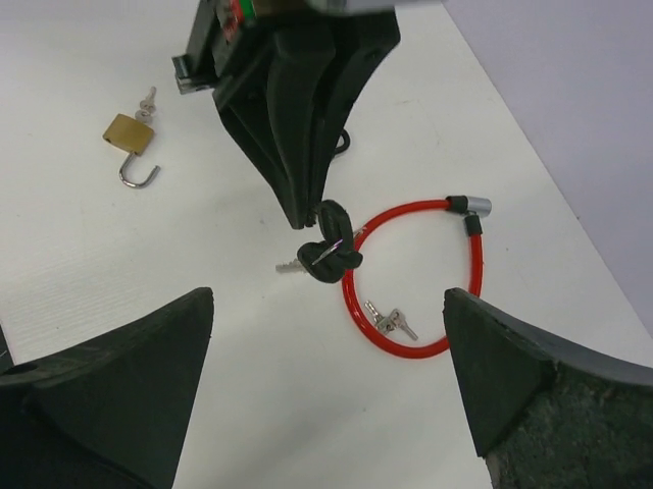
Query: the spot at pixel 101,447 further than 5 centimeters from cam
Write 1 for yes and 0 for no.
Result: 1
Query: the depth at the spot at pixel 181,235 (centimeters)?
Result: The spot at pixel 181,235 sits about 38.8 centimeters away.
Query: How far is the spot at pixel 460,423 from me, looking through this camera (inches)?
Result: That's 16.7 inches.
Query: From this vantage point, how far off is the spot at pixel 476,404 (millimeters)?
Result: 116 millimeters or so.
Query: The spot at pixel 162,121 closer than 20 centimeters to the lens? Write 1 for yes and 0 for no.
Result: 0
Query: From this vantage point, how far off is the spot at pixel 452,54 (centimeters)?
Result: Maybe 63.3 centimeters.
